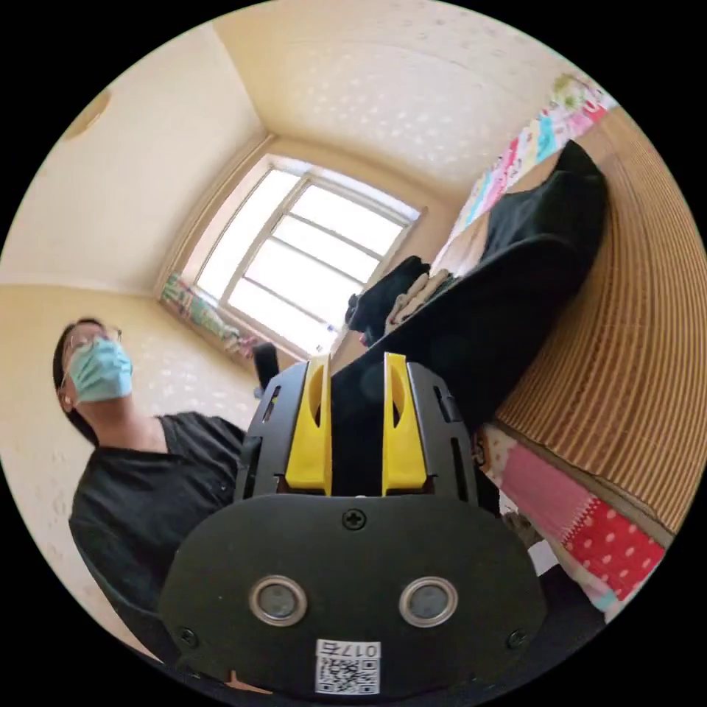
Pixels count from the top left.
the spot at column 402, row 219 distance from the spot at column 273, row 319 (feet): 5.4
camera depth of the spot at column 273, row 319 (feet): 6.4
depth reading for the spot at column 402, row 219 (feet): 5.7
